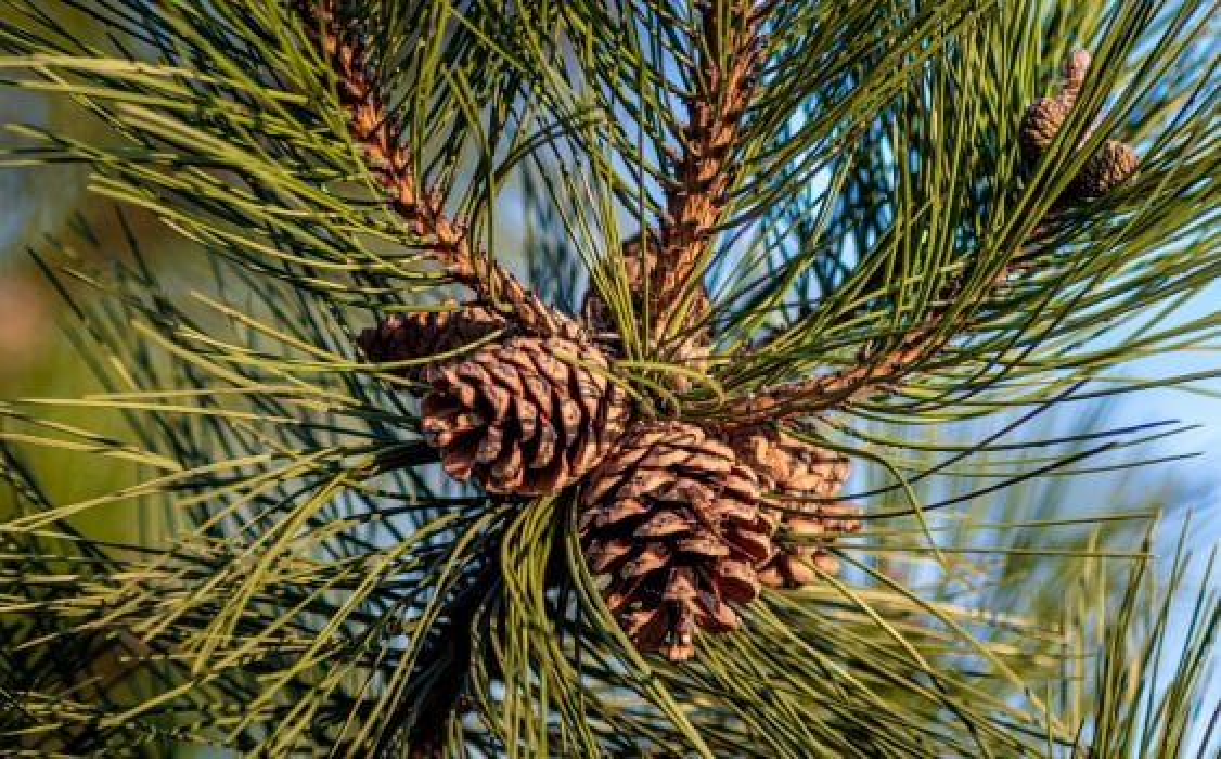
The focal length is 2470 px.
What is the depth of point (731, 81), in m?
0.63
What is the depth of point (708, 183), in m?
0.65
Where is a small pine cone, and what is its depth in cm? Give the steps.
Location: (673, 536)
Opposite edges: (664, 423), (684, 658)
Span in pixels = √((684 − 664)² + (658 − 423)²) = 236 px
Real span ≈ 6.0 cm
Distance = focal length × real span / span in pixels = 2470 × 6.0 / 236 = 62.8 cm
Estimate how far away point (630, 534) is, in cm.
63.2
